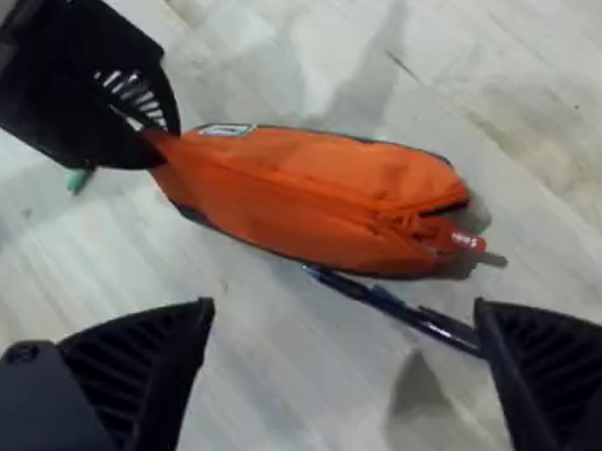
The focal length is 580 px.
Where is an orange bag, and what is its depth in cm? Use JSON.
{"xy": [335, 198], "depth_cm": 33.1}
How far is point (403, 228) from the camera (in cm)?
32.3
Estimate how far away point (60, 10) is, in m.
0.303
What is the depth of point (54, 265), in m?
0.509
